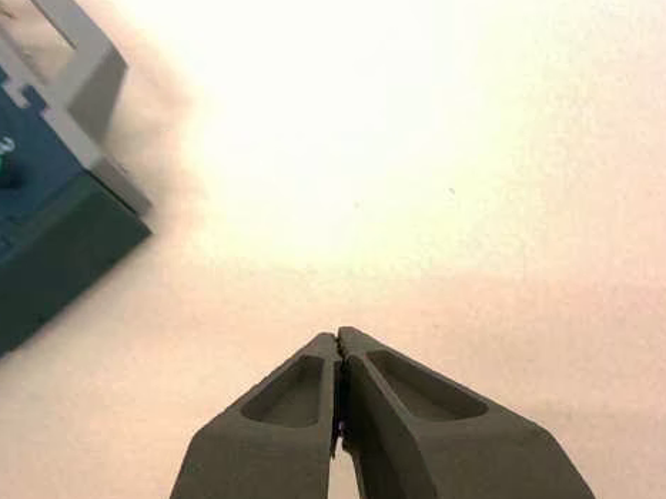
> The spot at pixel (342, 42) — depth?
364mm
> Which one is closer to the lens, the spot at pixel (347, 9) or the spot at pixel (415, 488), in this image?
the spot at pixel (415, 488)
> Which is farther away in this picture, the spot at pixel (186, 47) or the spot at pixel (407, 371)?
the spot at pixel (186, 47)
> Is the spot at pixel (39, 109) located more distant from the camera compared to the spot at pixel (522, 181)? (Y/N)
N
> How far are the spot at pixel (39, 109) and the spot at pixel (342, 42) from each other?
181mm
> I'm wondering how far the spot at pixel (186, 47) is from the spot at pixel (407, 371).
314mm
